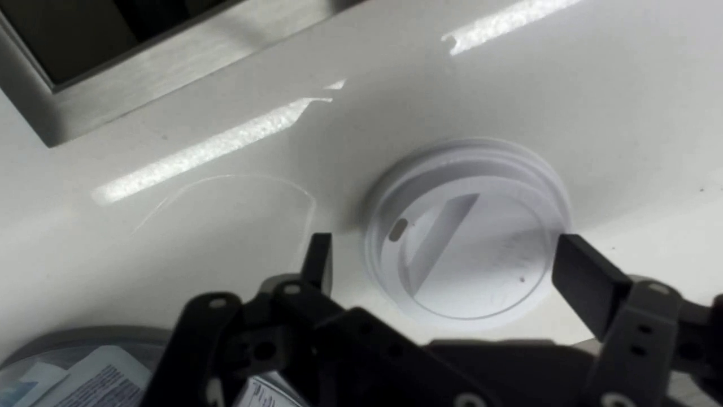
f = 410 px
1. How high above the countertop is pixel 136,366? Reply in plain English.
Its height is 23 millimeters.
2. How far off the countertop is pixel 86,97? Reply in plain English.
Its height is 0 millimeters.
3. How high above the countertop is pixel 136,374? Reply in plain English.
It's 27 millimeters up.
